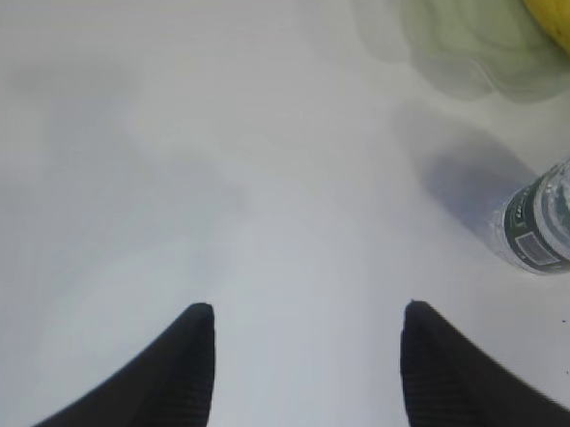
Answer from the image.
What is the remaining forward travel for the fingers to reach the bottle @ <551, 229>? [cm] Answer in JSON.
=> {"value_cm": 12.3}
The bottle @ <551, 229> sideways from the fingers: how far? [cm] Answer in JSON. Count right as positive.
=> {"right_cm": 12.5}
